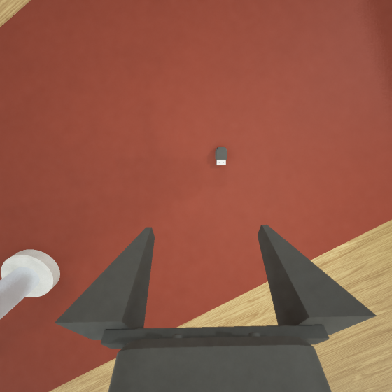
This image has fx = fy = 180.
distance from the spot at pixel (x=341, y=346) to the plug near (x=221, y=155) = 181.9 centimeters
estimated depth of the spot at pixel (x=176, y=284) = 34.8 centimeters
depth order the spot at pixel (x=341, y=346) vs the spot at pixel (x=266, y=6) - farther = The spot at pixel (x=341, y=346)
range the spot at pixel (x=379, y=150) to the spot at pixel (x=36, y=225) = 59.2 centimeters
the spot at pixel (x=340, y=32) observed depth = 24.4 centimeters
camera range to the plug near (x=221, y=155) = 27.6 centimeters
